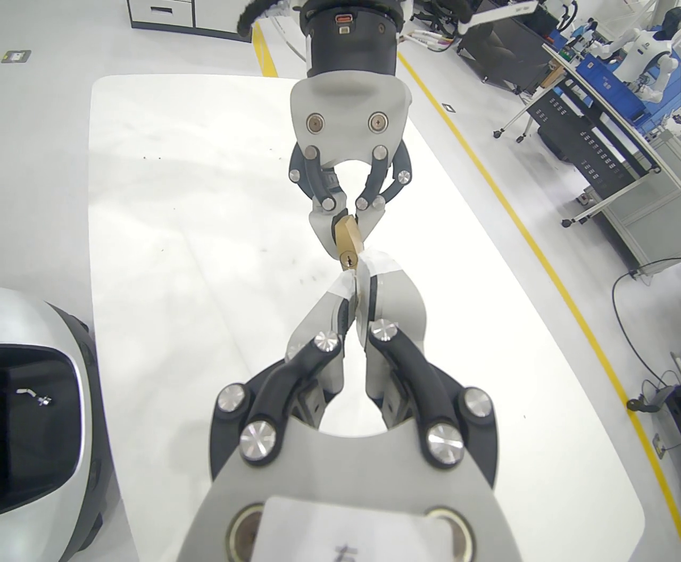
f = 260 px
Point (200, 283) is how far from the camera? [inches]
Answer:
11.3in
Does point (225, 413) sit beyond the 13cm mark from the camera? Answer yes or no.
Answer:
no
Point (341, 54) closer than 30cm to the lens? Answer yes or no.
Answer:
yes
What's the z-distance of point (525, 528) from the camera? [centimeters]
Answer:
26.9cm
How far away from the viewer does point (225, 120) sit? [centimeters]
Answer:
40.8cm
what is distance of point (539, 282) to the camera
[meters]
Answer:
1.619m
